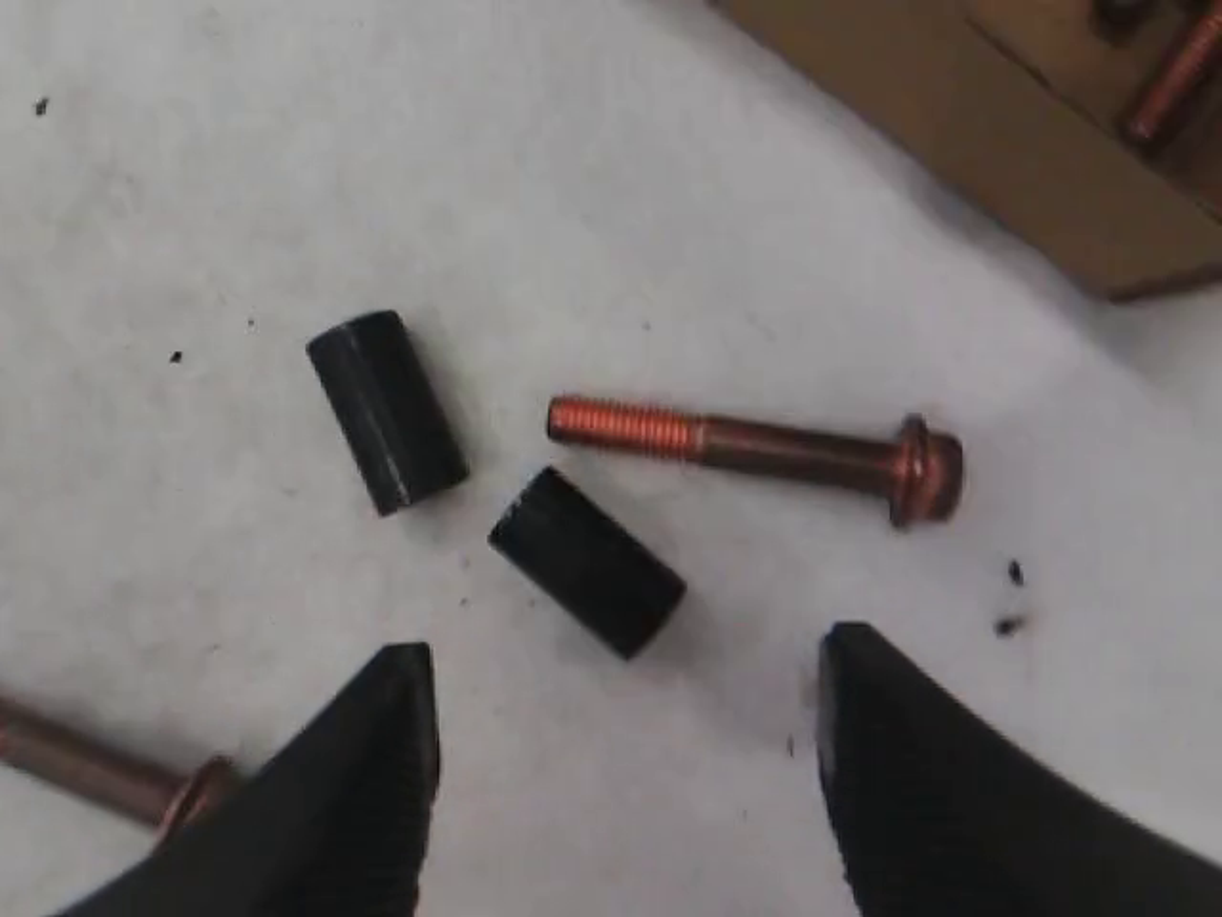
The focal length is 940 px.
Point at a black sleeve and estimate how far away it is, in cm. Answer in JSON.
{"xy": [386, 409], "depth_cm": 15.3}
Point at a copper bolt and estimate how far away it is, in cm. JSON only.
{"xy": [755, 446], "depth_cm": 15.9}
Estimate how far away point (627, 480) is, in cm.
16.6
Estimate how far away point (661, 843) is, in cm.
17.1
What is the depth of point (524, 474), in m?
0.166
